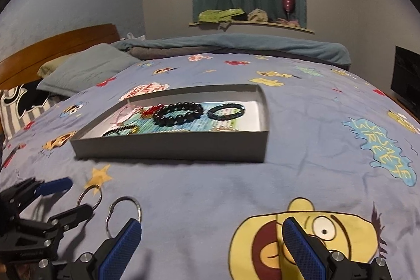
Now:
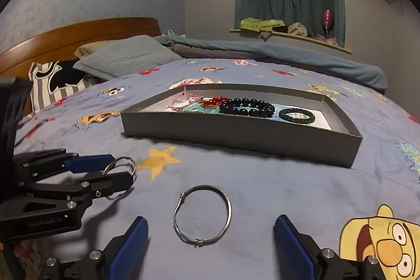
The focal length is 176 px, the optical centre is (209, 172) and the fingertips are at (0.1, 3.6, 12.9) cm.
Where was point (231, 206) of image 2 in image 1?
[140, 212]
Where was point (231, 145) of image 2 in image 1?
[151, 156]
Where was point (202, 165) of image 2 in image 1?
[126, 179]
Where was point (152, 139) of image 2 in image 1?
[94, 160]
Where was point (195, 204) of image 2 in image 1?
[120, 212]
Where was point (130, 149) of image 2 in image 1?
[80, 171]
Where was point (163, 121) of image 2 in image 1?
[100, 144]
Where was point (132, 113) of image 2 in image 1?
[76, 140]
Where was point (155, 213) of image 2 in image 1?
[96, 223]
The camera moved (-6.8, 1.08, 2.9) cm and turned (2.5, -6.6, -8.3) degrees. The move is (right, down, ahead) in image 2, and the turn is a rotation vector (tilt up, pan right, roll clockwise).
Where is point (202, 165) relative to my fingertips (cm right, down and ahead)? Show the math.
Match in image 1: (126, 179)
Lens distortion: too large to triangulate
Estimated depth ≈ 16.8 cm
Right of the camera = (x - centre x) × depth / focal length = (202 - 209) × 16.8 / 176 = -0.7 cm
Down from the camera = (y - centre y) × depth / focal length = (165 - 172) × 16.8 / 176 = -0.7 cm
From the fingertips = (right, down, depth) - fingertips = (-0.7, -0.7, 16.8) - (0.1, 3.6, 12.9) = (-0.8, -4.3, 3.9) cm
Between the fingers? no
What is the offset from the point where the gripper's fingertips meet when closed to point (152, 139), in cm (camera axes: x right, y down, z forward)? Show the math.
Match in image 1: (94, 160)
Lens distortion: too large to triangulate
Estimated depth ≈ 21.2 cm
Right of the camera ≈ -7.2 cm
Down from the camera ≈ -4.1 cm
From the fingertips = (right, down, depth) - fingertips = (-7.2, -4.1, 21.2) - (0.1, 3.6, 12.9) = (-7.3, -7.7, 8.3) cm
Between the fingers? no
